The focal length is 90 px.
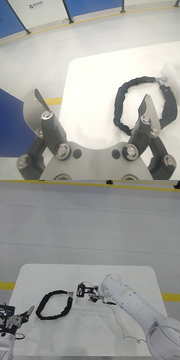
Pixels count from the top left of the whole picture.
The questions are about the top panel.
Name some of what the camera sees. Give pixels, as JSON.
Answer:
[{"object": "chain lock", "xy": [117, 108]}]

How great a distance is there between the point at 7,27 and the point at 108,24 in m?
2.906

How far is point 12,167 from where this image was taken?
3.280ft

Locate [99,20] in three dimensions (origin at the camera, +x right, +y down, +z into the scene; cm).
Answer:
(24.2, -173.6, 223.6)

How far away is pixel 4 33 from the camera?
2736 mm

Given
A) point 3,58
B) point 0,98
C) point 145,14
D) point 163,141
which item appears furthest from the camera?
point 3,58

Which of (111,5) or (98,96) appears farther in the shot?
(111,5)

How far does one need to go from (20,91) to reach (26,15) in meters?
2.245

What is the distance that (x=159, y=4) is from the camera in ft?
6.828

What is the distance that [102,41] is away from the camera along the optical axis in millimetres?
1720

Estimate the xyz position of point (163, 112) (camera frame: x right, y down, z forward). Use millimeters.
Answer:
(224, 68, 255)

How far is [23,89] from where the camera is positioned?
1.499 metres

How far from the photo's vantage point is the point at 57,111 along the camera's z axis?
1.142 metres

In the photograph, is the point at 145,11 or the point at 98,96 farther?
the point at 145,11

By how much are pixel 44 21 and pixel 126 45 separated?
94.46 inches

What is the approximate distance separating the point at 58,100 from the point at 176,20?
2.800 metres

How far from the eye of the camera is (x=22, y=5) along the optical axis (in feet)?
7.132

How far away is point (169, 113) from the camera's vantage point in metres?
0.237
